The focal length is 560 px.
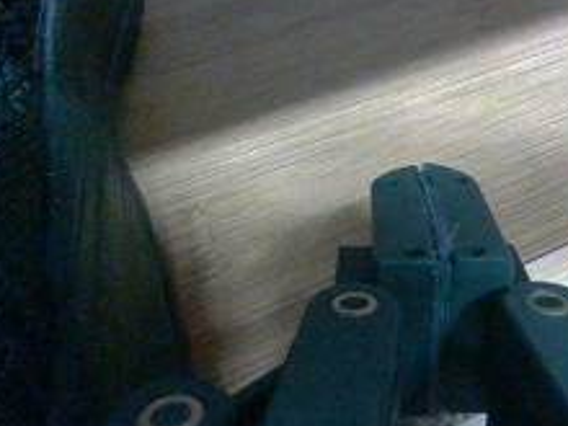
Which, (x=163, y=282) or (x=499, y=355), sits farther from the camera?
(x=163, y=282)

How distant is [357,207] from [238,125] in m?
0.036

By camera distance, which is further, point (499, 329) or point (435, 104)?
point (435, 104)

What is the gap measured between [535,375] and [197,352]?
0.066 m

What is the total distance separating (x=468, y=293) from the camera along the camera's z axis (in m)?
0.073

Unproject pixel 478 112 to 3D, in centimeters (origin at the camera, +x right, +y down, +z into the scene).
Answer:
(4.7, -2.4, 13.0)

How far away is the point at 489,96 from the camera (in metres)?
0.132

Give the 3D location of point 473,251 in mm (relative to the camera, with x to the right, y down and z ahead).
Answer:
(26, 5, 73)

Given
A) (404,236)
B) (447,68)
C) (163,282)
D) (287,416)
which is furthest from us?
(447,68)

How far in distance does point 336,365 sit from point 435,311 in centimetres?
2.0

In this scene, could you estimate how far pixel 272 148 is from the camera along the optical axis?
0.430ft

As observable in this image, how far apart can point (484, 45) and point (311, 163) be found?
0.192ft

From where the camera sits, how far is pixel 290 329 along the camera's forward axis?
4.28 inches

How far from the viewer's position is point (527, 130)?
0.126 meters

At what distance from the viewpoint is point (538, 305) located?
0.221ft

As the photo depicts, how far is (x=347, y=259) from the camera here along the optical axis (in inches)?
3.45

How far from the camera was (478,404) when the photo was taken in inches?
3.02

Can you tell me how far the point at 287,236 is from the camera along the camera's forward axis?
119mm

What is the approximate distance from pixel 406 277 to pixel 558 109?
0.268 ft

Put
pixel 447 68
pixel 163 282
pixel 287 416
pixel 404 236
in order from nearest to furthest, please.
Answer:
pixel 287 416, pixel 404 236, pixel 163 282, pixel 447 68

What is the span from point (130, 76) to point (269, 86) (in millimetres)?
36

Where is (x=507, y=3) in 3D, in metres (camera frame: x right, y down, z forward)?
(0.062, -0.059, 0.148)

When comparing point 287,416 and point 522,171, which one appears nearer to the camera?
point 287,416
